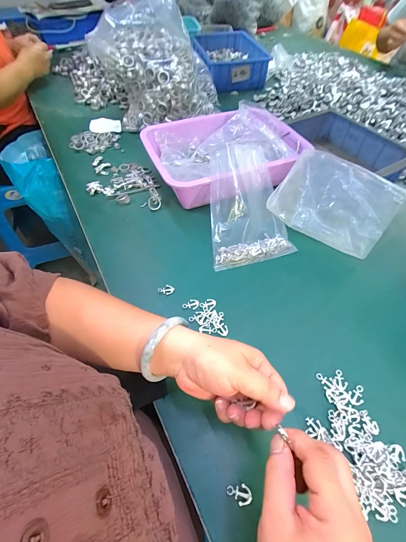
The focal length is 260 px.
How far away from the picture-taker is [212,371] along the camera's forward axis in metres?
0.226

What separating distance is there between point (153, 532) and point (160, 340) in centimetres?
13.2

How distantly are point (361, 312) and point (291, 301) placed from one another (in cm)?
10.1

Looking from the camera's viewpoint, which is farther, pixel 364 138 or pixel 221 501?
pixel 364 138

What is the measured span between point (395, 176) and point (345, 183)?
191 mm

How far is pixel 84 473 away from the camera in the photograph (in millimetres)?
162

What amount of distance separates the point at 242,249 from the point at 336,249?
0.168 meters

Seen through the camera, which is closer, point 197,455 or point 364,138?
point 197,455

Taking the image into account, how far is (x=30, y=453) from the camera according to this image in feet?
0.493

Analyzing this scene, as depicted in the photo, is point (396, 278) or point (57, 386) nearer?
point (57, 386)

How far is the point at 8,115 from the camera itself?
0.811 m

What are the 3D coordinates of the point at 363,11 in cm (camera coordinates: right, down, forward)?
(94.3, -152.1, 150.9)

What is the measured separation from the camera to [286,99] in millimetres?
773

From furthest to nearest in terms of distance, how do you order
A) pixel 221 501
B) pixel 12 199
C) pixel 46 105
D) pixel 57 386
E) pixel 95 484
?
pixel 12 199 → pixel 46 105 → pixel 221 501 → pixel 57 386 → pixel 95 484

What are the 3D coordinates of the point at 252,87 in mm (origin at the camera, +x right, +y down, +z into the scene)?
(166, -613, 869)

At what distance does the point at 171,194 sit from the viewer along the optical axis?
53.7 cm

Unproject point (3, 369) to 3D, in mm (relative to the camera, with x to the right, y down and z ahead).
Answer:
(-130, 64, 172)

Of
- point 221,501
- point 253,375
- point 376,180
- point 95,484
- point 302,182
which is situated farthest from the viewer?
point 302,182

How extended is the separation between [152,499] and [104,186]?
518 mm

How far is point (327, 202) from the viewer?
44.0 centimetres

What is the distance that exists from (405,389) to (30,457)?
1.280ft

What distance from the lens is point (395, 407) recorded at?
308 mm

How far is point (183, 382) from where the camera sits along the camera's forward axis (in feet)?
0.824
